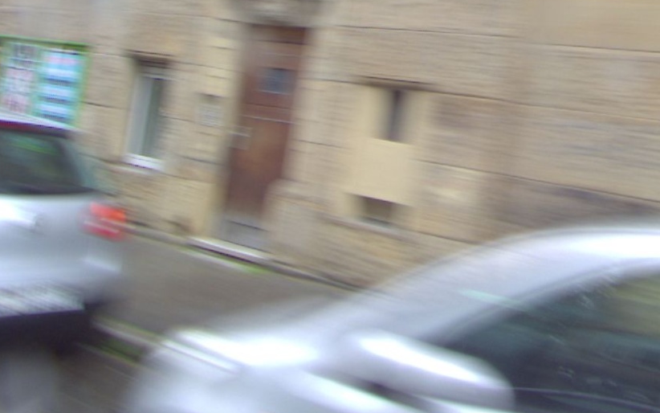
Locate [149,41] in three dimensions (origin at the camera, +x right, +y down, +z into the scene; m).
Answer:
(-2.08, -1.89, 9.82)

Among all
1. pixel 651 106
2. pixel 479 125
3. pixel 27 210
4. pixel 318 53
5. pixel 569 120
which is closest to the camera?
pixel 27 210

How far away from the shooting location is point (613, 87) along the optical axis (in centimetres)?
616

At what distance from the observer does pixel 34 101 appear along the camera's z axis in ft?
36.8

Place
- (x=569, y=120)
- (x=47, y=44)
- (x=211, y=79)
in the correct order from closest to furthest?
(x=569, y=120) < (x=211, y=79) < (x=47, y=44)

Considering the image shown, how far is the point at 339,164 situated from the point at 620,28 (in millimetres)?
2994

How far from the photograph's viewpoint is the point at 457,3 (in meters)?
7.08

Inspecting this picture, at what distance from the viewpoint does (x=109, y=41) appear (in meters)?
10.4

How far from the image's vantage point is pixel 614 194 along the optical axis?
20.1 feet

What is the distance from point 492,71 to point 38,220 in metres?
3.83

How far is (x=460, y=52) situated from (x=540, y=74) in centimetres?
80

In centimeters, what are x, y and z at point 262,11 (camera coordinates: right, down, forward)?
(-70, -202, 871)

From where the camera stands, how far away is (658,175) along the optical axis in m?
5.89

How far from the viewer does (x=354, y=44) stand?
7.81m

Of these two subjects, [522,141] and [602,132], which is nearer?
[602,132]

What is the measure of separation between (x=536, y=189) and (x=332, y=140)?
224 cm

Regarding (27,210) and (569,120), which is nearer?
(27,210)

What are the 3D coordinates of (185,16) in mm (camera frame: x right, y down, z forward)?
(-1615, -2110, 9464)

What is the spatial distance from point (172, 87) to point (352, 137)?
266 cm

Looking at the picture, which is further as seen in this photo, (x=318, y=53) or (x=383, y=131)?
(x=318, y=53)

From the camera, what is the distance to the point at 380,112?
303 inches

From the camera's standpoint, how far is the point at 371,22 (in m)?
7.68

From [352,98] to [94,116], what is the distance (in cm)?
406
